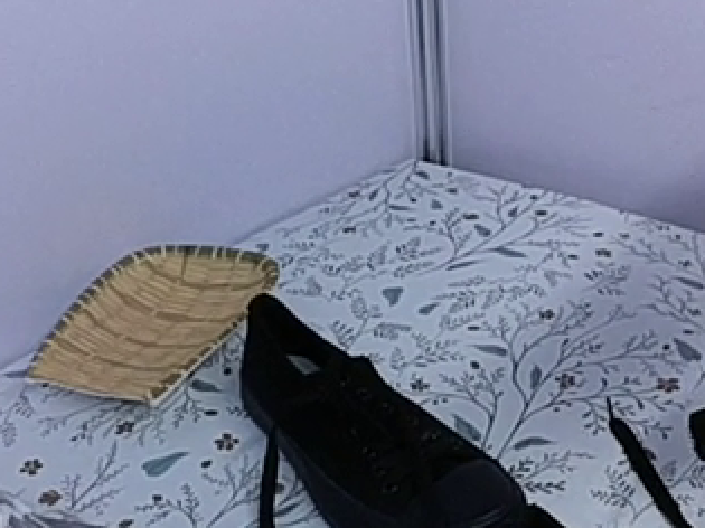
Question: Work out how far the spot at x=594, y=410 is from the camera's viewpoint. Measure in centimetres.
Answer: I'd estimate 49.5 cm.

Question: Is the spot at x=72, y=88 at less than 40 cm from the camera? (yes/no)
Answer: no

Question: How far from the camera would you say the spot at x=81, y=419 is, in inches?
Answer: 21.1 in or so.

